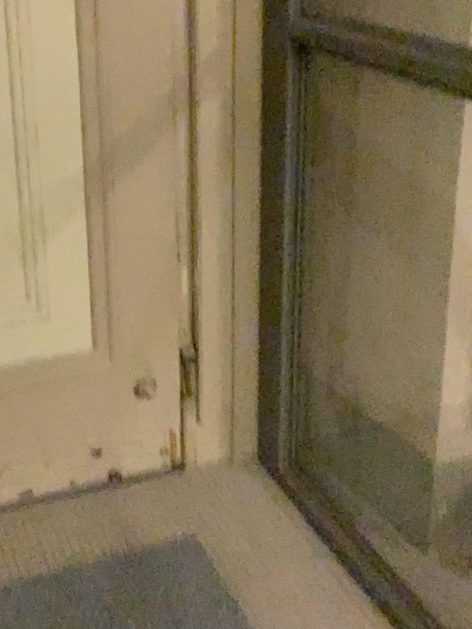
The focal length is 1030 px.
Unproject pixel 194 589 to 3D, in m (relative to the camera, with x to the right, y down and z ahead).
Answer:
(-0.09, 0.59, 2.27)

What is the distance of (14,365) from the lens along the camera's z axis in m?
2.41

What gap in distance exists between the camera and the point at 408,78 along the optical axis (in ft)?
5.86

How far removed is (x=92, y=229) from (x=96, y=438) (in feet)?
1.78

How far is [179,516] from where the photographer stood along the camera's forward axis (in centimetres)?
252

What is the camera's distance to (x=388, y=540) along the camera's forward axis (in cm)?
246

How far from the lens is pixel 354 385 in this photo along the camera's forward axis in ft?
8.44

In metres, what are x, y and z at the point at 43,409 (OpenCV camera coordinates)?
(-0.46, 0.23, 2.48)

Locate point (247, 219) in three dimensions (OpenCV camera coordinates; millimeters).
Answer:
(28, -226, 2467)

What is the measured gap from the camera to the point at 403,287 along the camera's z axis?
235 cm

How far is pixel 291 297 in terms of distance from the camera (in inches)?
104

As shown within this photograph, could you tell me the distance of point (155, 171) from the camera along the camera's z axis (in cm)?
237

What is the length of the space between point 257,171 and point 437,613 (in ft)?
3.44

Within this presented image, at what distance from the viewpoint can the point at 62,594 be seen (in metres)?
2.25
